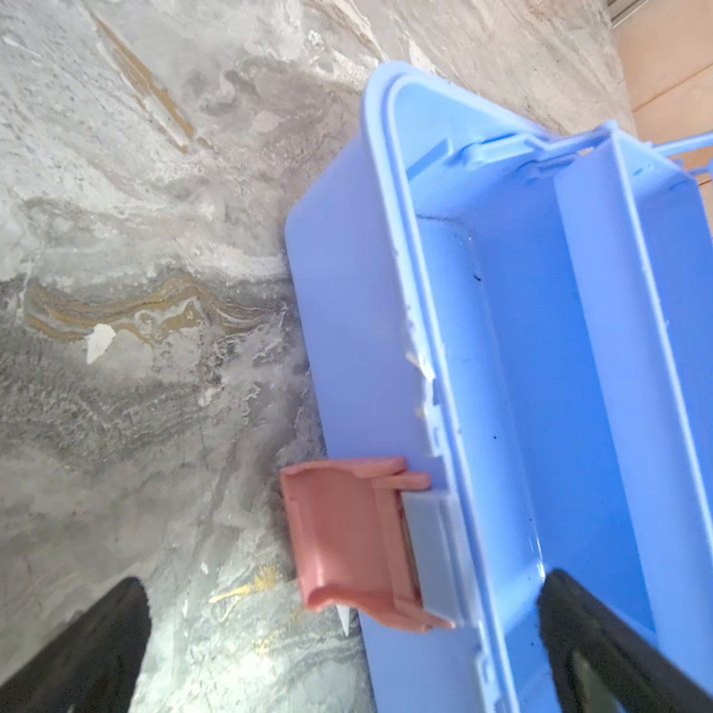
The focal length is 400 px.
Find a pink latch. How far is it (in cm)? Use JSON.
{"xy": [340, 536], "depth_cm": 13.7}
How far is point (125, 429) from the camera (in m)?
0.131
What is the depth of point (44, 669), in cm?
6.7
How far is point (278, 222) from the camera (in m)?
0.177
